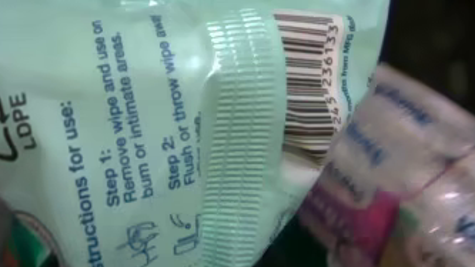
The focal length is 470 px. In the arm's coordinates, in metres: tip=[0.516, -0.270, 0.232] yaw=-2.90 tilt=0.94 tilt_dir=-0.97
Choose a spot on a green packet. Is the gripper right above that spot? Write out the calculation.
Green packet: at (124, 103)
Going straight down, the gripper lands at: (168, 247)
Offset right in the image: about 0.013 m, after correcting for the viewing angle (in raw pixels, the point is left of the landing spot)
Offset up in the image: about 0.015 m
Image right, in the arm's axes = (cos(yaw), sin(yaw)) = (cos(-2.90), sin(-2.90)) = (-0.971, -0.239)
Image up, in the arm's axes = (-sin(yaw), cos(yaw)) = (0.239, -0.971)
Move = offset right * image right + offset up * image up = 0.013 * (-0.971, -0.239) + 0.015 * (0.239, -0.971) = (-0.009, -0.018) m
New position = tip + move = (0.516, -0.270) + (-0.009, -0.018) = (0.507, -0.288) m
Length of the move = sqrt((-0.009)^2 + (-0.018)^2) = 0.02012 m
Lined up (within 0.02 m)? 0.02012 >= 0.02, so no
